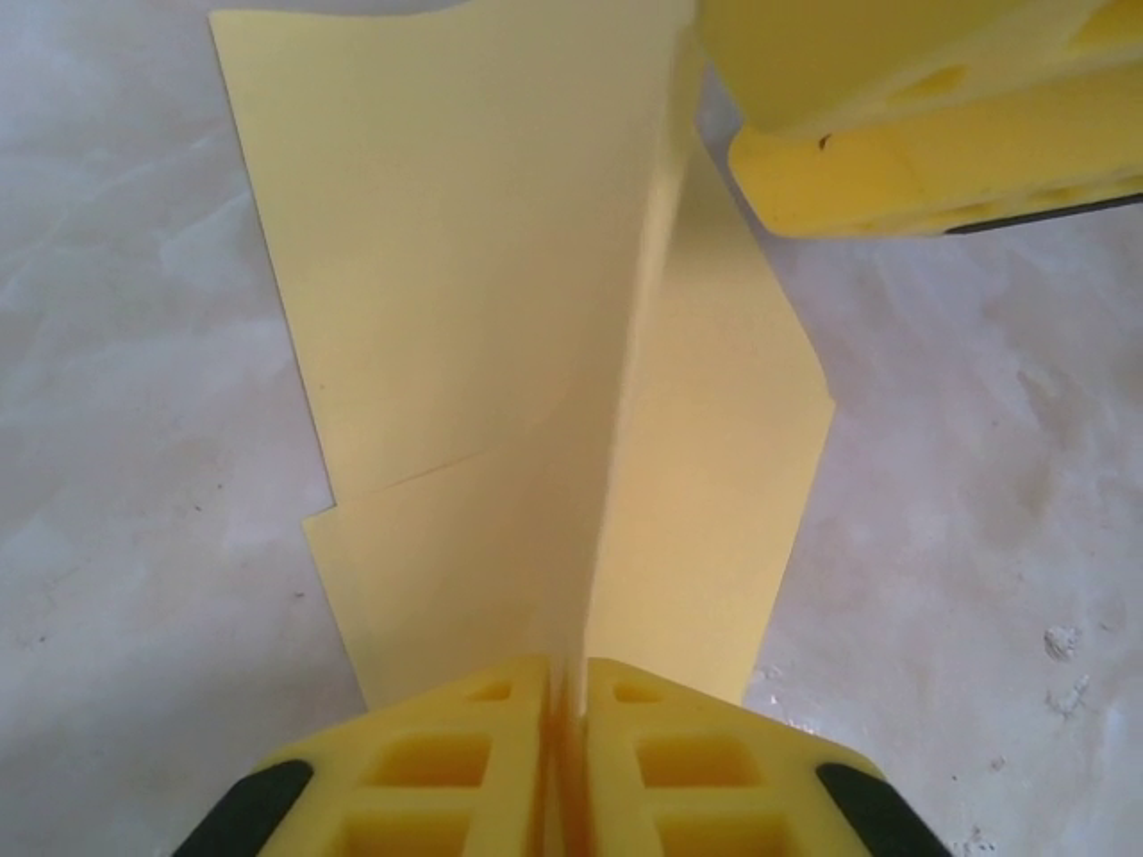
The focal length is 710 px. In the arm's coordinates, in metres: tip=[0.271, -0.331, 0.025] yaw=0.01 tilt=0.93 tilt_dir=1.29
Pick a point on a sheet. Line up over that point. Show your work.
Sheet: at (465, 322)
Going straight down, the gripper lands at: (538, 696)
Offset right in the picture ≈ -0.015 m
Offset up in the picture ≈ 0.060 m
Picture right, in the arm's axes = (cos(yaw), sin(yaw)) = (cos(0.01), sin(0.01)) = (1.000, 0.010)
Picture up, in the arm's axes = (-sin(yaw), cos(yaw)) = (-0.010, 1.000)
Move = offset right · picture right + offset up · picture up = -0.015 · (1.000, 0.010) + 0.060 · (-0.010, 1.000) = (-0.016, 0.060) m
Target = tip + move = (0.271, -0.331) + (-0.016, 0.060) = (0.255, -0.271) m
Length of the move = √((-0.016)² + 0.060²) = 0.062 m
Lined up before the move (within 0.02 m)? 0.062 ≥ 0.02, so no
